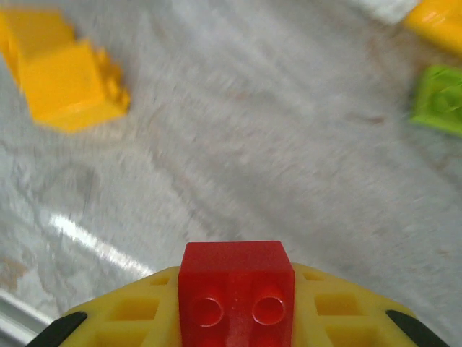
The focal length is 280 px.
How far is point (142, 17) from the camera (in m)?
0.172
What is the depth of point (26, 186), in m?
0.167
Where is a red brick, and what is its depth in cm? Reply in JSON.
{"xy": [236, 285], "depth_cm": 6.6}
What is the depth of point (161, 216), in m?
0.167
